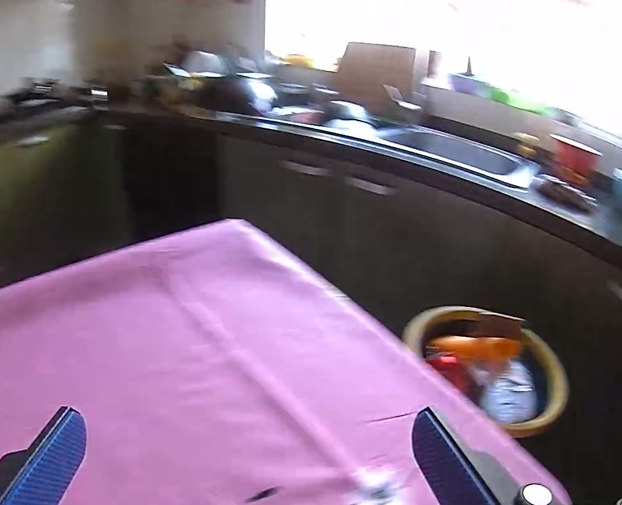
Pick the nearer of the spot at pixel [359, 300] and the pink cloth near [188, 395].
pink cloth near [188, 395]
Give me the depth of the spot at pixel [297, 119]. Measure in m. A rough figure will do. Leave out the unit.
1.28
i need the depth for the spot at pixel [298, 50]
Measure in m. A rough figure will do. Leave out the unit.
1.54
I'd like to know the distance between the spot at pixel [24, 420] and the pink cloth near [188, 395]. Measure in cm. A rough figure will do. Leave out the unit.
16
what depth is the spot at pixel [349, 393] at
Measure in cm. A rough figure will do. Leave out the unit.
34
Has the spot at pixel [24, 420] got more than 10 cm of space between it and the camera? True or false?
True.
